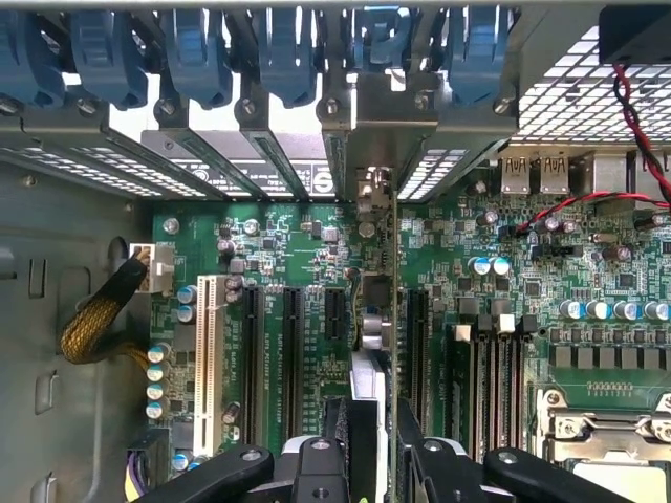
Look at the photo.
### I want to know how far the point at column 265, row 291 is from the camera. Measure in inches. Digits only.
8.3

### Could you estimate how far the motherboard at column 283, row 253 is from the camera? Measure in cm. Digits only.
21.1

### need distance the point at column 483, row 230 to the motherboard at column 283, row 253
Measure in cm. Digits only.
10.2

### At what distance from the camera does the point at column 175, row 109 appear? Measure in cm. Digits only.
10.2

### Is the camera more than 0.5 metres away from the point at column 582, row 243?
No.

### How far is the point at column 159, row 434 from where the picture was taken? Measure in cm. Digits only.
20.2

